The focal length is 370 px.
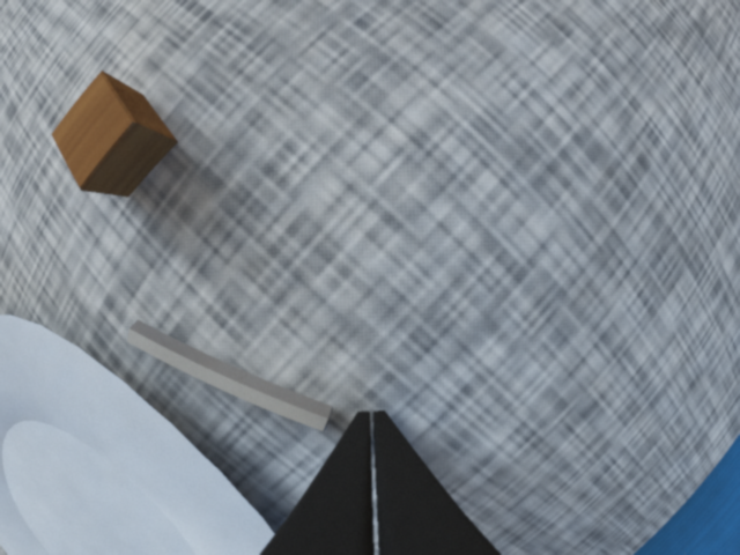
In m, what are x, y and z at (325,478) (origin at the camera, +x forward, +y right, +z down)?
(0.065, -0.009, 0.039)

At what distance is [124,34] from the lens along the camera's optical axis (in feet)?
0.308

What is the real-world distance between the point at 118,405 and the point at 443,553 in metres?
0.103

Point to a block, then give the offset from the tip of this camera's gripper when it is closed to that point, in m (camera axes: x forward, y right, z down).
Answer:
[112, 138], offset (-0.030, -0.066, -0.081)

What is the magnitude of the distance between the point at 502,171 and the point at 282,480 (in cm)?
11.9

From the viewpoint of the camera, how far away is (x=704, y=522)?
0.585 ft

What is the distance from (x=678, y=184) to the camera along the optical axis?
0.098 metres

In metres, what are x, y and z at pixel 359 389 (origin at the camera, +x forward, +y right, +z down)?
(0.106, -0.003, 0.033)

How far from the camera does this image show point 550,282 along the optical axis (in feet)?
0.335

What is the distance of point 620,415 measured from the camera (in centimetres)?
10.7

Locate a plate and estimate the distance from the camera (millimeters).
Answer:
(102, 464), 107 millimeters

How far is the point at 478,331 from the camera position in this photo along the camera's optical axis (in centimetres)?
10.4

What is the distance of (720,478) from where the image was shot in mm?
194

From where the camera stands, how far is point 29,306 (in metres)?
0.105
